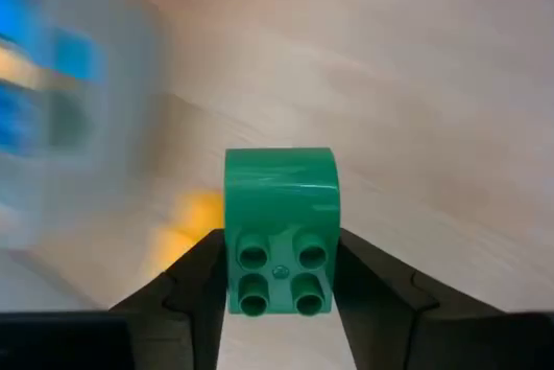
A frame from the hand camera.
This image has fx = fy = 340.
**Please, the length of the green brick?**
Around 4.8 centimeters.

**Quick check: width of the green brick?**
Around 3.1 centimeters.

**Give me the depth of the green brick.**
Around 9.1 centimeters.

